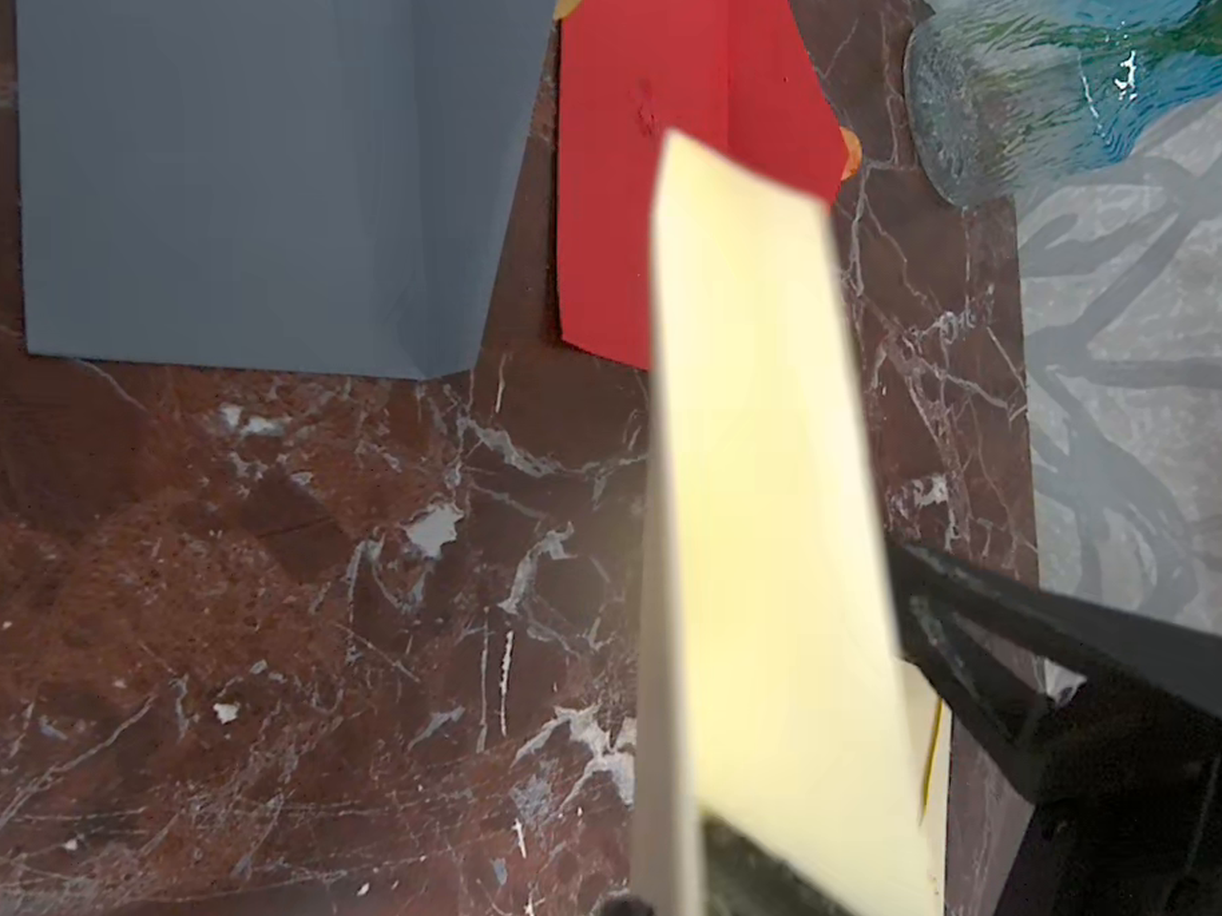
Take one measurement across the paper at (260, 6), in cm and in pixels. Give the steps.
Real size ≈ 13.9 cm
Endpoints: (17, 12), (553, 0)
Apparent size = √((553 − 17)² + (12 − 0)²) = 536 px
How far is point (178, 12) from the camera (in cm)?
24.4
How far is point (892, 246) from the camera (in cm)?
56.8
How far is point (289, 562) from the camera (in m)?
0.253
